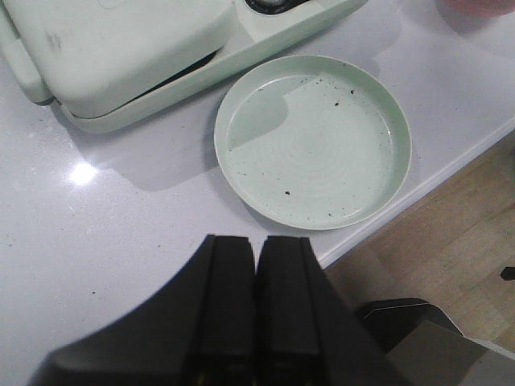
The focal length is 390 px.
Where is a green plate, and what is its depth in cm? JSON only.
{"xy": [314, 140], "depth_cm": 38.7}
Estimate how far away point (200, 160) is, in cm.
37.9
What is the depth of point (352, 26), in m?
0.453
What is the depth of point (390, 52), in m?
0.439
